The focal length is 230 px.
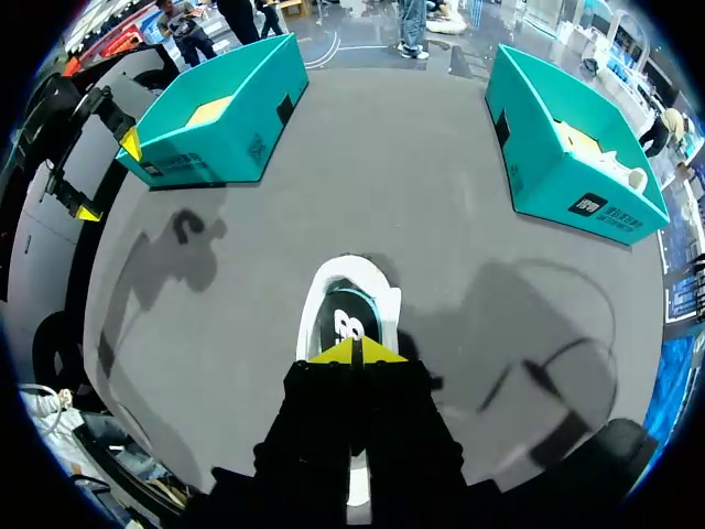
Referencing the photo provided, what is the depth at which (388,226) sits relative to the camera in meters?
0.30

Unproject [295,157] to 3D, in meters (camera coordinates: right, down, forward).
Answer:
(-0.102, -0.159, 0.352)

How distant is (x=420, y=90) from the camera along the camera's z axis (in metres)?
0.38

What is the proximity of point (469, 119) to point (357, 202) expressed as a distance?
278 millimetres

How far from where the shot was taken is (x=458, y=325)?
249 millimetres

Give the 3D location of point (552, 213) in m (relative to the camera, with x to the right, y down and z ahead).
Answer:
(0.290, -0.060, 0.254)

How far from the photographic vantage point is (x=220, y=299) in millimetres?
289

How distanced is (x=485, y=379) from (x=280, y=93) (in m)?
0.54

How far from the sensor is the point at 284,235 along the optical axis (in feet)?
1.01

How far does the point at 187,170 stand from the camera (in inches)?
12.53

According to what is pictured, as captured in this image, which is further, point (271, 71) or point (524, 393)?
point (271, 71)

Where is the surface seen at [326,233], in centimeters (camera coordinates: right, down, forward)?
(-4.0, -2.7, 30.3)

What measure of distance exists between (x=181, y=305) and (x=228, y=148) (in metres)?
0.25

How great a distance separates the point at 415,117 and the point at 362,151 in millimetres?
127

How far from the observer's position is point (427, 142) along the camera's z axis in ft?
1.10

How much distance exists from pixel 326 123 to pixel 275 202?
174mm

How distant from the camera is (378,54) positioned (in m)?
0.45

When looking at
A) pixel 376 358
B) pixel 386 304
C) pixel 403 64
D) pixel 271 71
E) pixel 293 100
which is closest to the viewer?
pixel 376 358

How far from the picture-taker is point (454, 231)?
28.6 centimetres

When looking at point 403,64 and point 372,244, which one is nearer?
point 372,244

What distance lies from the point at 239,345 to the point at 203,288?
0.11 m

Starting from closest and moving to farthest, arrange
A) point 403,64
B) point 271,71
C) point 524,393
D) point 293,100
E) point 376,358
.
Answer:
point 376,358 < point 524,393 < point 271,71 < point 293,100 < point 403,64

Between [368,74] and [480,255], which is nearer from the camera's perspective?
[480,255]
